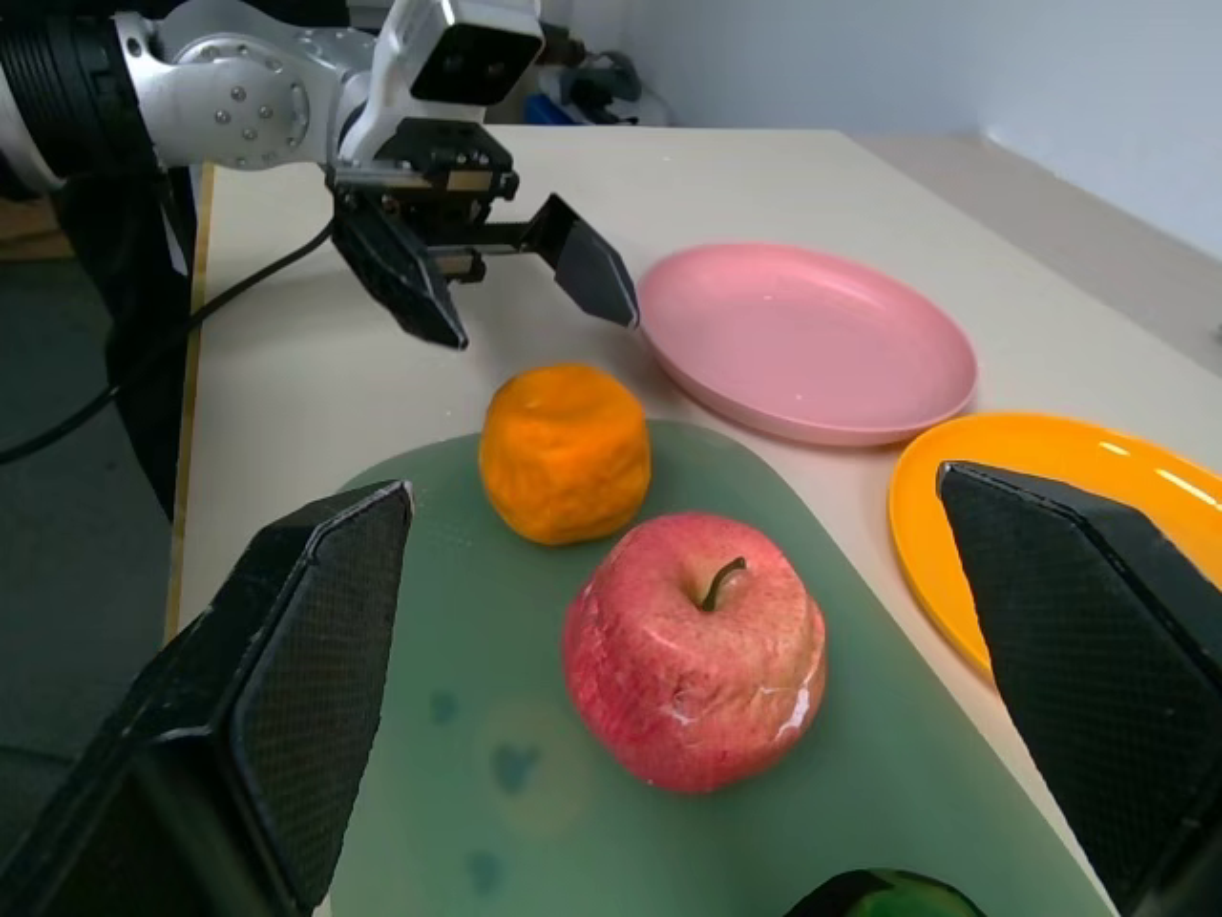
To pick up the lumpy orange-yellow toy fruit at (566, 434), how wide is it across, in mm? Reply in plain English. To grasp the lumpy orange-yellow toy fruit at (566, 434), the gripper must open about 65 mm.
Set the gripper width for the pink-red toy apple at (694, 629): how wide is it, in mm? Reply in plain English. The breadth of the pink-red toy apple at (694, 629) is about 75 mm.
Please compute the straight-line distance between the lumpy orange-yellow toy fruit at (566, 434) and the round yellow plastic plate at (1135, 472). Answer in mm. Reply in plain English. The segment joining the lumpy orange-yellow toy fruit at (566, 434) and the round yellow plastic plate at (1135, 472) has a length of 288 mm.
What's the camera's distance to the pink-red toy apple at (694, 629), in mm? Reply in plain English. The distance between the lens and the pink-red toy apple at (694, 629) is 202 mm.
